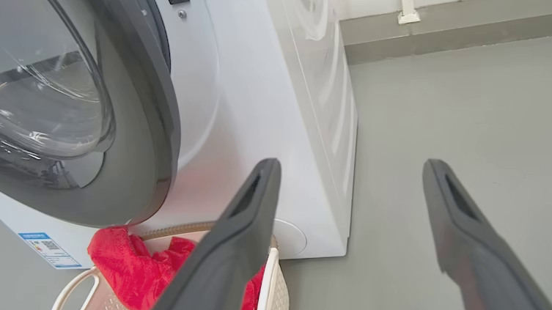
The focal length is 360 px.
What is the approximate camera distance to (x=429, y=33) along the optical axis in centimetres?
105.6

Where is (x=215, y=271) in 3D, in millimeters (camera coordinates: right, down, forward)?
(-10, 21, 70)

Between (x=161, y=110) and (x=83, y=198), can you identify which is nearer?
(x=161, y=110)

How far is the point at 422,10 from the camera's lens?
1.194m

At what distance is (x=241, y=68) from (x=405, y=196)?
43.7 cm

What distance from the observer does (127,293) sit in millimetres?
531

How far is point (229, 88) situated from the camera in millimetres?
432

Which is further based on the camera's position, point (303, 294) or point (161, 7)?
point (303, 294)

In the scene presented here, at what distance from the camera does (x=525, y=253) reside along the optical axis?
512mm

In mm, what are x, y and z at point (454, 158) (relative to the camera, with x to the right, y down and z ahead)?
(374, 12, 712)

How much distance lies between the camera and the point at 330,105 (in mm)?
588

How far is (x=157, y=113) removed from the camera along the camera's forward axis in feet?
1.356

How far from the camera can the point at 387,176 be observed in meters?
0.739

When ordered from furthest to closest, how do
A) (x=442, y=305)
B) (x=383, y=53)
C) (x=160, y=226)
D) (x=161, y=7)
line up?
1. (x=383, y=53)
2. (x=160, y=226)
3. (x=442, y=305)
4. (x=161, y=7)

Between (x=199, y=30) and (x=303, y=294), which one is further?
(x=303, y=294)

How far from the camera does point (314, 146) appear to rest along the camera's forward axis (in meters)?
0.481

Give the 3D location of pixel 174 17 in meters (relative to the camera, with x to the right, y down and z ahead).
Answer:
(-0.114, -0.154, 0.410)

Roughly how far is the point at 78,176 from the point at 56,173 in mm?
38

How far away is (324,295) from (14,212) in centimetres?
55.5

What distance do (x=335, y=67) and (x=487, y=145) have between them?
37.4 cm

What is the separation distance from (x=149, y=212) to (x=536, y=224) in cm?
59.4

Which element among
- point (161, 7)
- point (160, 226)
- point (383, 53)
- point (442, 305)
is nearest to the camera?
point (161, 7)

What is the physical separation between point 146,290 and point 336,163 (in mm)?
324
